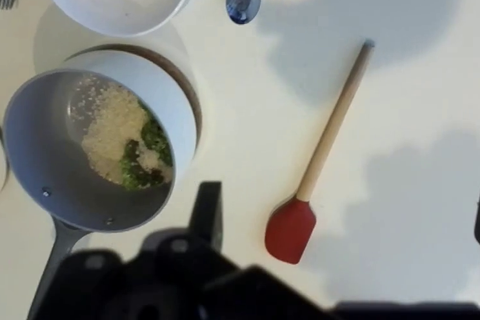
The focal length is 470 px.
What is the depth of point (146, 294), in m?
0.112
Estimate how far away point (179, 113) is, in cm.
52.8
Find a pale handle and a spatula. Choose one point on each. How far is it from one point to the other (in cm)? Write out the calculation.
Pale handle: at (351, 82), depth ≈ 55.8 cm
Spatula: at (291, 221), depth ≈ 63.6 cm
Gap in the image plane ≈ 18.8 cm
Depth gap = 63.6 - 55.8 = 7.8 cm
Distance = √(gap in the image plane² + depth gap²) = √(18.8² + 7.8²) = 20.4 cm
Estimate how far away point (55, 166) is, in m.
0.591
